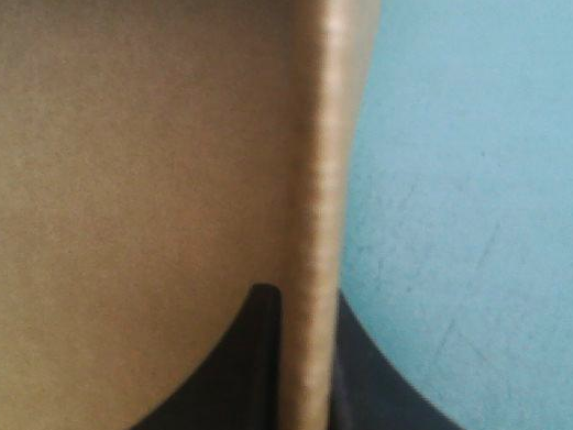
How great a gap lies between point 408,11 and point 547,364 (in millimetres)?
193

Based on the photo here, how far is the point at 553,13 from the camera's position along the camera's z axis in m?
0.286

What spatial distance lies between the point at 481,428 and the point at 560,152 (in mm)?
141

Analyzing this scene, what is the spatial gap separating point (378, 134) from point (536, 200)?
8.5cm

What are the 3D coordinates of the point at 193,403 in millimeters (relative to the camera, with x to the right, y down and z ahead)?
(-13, 25, 76)

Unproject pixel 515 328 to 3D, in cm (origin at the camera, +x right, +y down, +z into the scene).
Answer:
(11.1, 5.5, 26.8)

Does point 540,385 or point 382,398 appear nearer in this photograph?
point 382,398

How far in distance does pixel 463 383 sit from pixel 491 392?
13 mm

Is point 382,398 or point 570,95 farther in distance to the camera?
point 570,95

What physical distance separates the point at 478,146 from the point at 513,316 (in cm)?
8.6

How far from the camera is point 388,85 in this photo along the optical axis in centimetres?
29.0

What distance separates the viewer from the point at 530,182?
0.905ft

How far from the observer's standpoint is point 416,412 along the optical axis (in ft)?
0.247

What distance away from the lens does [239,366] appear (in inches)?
3.40

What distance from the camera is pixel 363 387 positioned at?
8.1 centimetres

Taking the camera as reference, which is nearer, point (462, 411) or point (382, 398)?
point (382, 398)

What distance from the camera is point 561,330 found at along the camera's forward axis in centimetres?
26.6

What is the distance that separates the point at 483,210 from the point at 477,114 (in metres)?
0.051

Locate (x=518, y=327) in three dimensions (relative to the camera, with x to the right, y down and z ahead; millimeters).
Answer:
(112, 54, 268)

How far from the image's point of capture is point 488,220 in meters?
0.275

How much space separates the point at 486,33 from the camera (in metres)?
0.289
